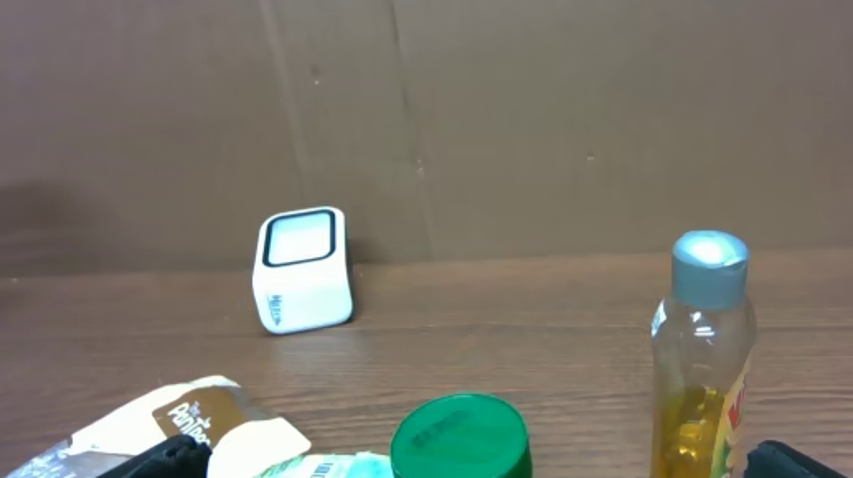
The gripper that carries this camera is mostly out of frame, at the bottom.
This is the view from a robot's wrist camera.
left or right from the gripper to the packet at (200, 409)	left
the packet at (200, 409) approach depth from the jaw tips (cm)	22.3
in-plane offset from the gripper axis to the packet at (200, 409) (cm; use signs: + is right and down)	(-20.3, 17.1)
